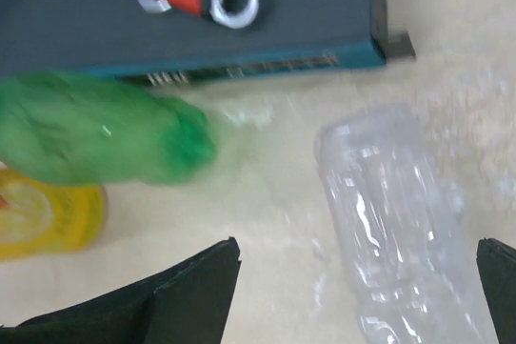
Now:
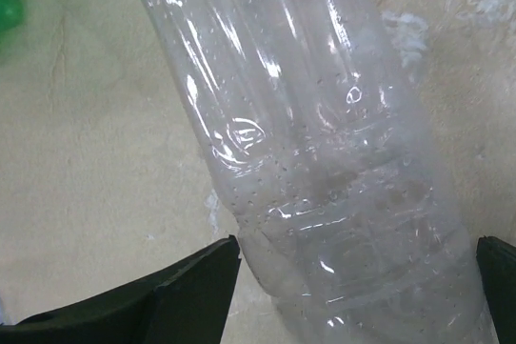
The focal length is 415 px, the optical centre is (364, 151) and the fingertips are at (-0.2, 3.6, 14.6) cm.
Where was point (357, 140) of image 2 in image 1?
[420, 258]
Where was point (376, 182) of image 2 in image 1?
[435, 282]
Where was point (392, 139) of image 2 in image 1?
[443, 258]
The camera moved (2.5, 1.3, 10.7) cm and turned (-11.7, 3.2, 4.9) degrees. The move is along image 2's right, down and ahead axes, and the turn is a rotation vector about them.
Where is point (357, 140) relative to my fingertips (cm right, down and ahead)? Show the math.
In image 1: (420, 258)
Lens distortion: small
With the camera's turn undone = (420, 258) rotated by (11.7, -3.2, -4.9) degrees = (400, 167)
Shift in x = 400 - 357 = 43 px
Pixels from centre = 400 - 364 = 36 px
Depth = (focal length × move right - pixels from centre × move ahead) / shift = (415 × 2.5 - 36 × 10.7) / 43 = (1037.5 - 385.2) / 43 = 652.3 / 43 = 15.2 cm
Right of the camera = (x - centre x) × depth / focal length = (357 - 364) × 15.2 / 415 = -0.3 cm
Down from the camera = (y - centre y) × depth / focal length = (140 - 151) × 15.2 / 415 = -0.4 cm
From the fingertips = (right, down, depth) - fingertips = (-0.3, -0.4, 15.2) - (-0.2, 3.6, 14.6) = (-0.1, -4.0, 0.6) cm
Would the fingertips close on that exact spot? no
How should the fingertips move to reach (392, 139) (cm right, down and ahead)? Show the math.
In image 1: (443, 258)
Lens distortion: small
With the camera's turn undone = (443, 258) rotated by (11.7, -3.2, -4.9) degrees = (422, 165)
Shift in x = 422 - 392 = 30 px
Pixels from centre = 422 - 364 = 58 px
Depth = (focal length × move right - pixels from centre × move ahead) / shift = (415 × 2.5 - 58 × 10.7) / 30 = (1037.5 - 620.6) / 30 = 416.9 / 30 = 13.9 cm
Right of the camera = (x - centre x) × depth / focal length = (392 - 364) × 13.9 / 415 = 0.9 cm
Down from the camera = (y - centre y) × depth / focal length = (139 - 151) × 13.9 / 415 = -0.4 cm
From the fingertips = (right, down, depth) - fingertips = (0.9, -0.4, 13.9) - (-0.2, 3.6, 14.6) = (1.1, -4.0, -0.7) cm
Would the fingertips close on that exact spot? no
